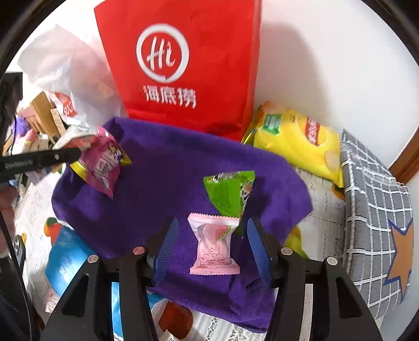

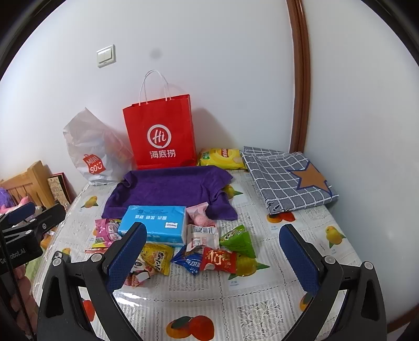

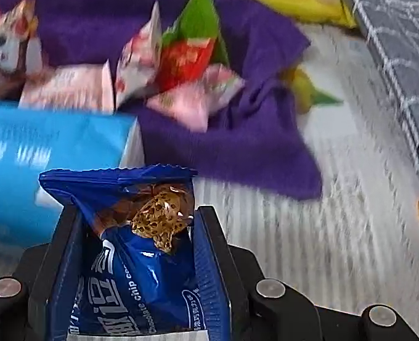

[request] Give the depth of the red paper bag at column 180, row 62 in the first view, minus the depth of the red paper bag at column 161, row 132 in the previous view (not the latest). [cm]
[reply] -34.1
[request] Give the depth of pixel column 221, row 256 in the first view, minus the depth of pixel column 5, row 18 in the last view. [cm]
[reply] -9.2
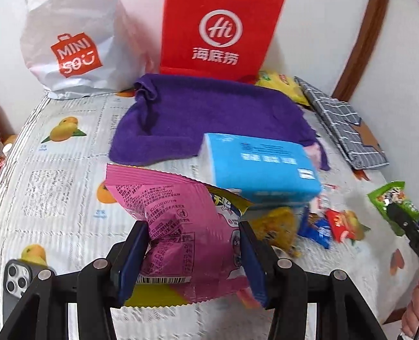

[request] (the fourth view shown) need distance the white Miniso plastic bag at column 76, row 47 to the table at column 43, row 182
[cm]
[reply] 24.6
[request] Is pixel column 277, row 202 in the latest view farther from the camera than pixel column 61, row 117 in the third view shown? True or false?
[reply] True
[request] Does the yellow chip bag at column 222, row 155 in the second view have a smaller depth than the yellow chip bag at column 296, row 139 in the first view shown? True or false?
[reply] False
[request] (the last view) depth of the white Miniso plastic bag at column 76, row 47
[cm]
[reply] 24.6
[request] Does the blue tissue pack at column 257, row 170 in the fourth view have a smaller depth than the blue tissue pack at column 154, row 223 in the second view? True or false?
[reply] True
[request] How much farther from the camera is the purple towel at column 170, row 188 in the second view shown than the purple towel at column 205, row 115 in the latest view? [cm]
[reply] 14.8
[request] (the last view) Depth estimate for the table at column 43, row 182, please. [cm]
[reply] 20.5
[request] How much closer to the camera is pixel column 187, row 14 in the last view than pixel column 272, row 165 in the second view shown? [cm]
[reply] 29.0
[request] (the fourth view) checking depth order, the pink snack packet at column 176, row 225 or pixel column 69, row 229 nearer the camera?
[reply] pink snack packet at column 176, row 225
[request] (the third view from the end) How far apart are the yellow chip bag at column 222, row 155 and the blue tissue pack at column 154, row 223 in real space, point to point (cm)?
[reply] 36.7
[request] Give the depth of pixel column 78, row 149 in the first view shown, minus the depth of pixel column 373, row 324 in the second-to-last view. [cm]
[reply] 7.4
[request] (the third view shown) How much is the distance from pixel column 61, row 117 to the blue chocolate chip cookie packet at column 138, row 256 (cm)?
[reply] 12.7
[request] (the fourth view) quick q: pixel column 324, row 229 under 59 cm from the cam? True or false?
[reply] True
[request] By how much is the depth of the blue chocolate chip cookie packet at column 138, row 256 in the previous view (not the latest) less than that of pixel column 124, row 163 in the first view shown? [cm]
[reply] 10.1
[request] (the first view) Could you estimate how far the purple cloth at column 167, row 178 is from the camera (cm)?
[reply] 22.7
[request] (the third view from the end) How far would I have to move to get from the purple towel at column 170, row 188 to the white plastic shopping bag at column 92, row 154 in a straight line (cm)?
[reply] 32.0
